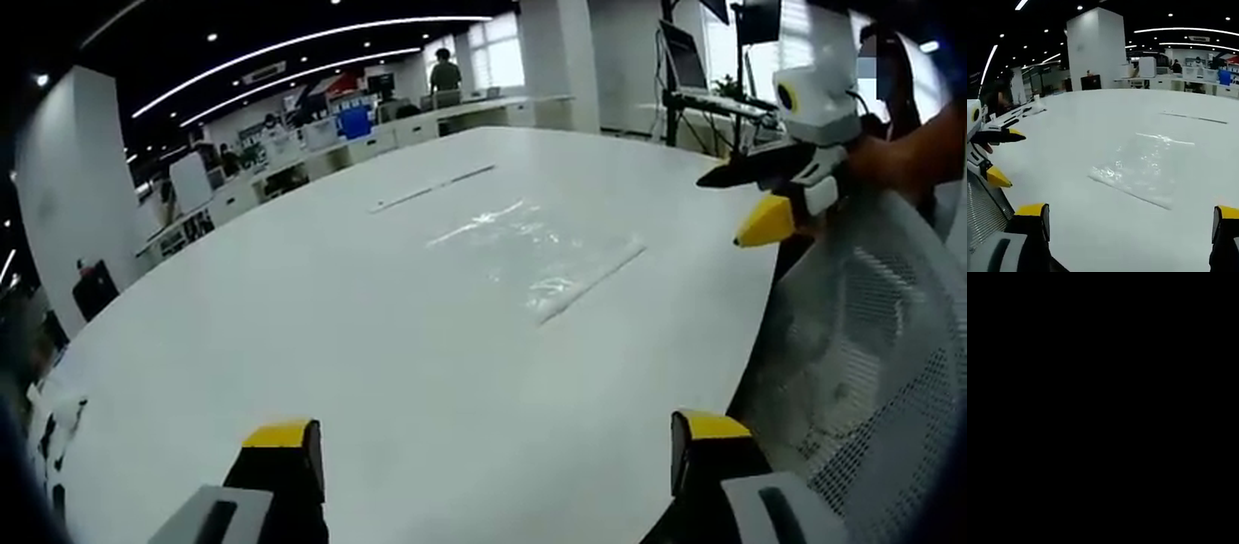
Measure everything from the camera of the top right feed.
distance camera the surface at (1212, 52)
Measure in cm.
413.7 centimeters
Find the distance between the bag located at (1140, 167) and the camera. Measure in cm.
28.0 centimeters
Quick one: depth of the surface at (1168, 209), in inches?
6.9 inches
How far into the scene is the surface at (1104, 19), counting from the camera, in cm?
222.3 centimeters
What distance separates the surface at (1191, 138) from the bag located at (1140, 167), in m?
0.189 meters
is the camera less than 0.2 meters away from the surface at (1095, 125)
No
